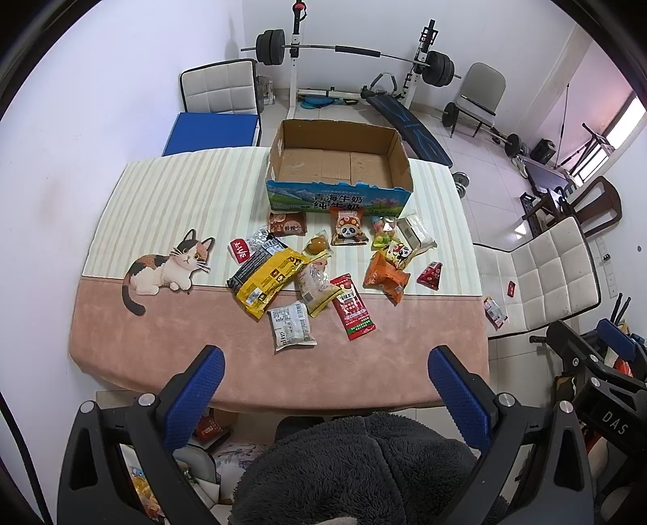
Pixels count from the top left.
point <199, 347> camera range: 18.6 inches
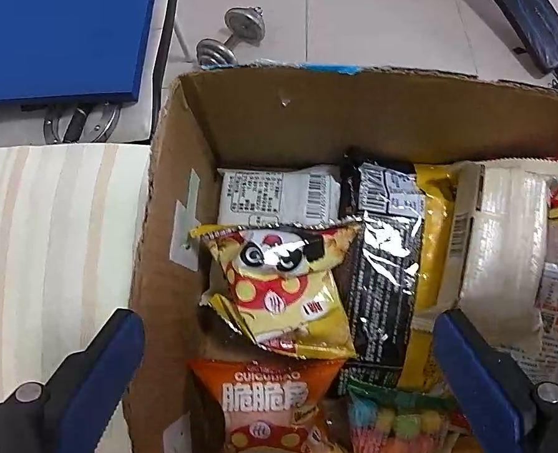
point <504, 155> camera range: 8.7 inches
